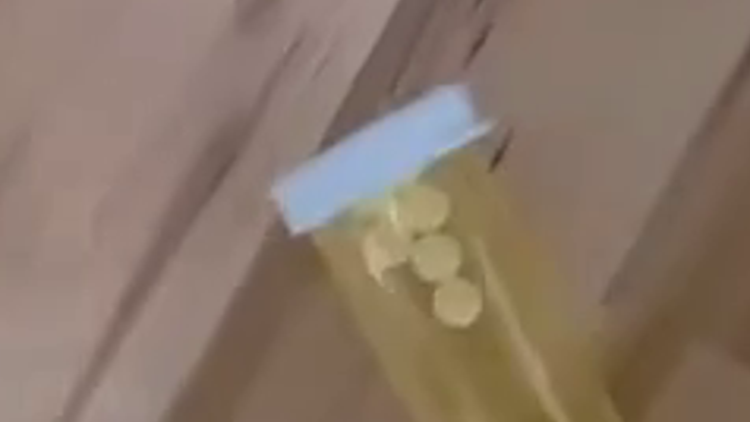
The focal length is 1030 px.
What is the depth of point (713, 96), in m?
0.142
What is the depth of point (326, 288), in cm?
13.9
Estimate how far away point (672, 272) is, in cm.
14.4
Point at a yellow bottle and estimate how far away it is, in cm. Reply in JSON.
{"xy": [395, 203], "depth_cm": 13.5}
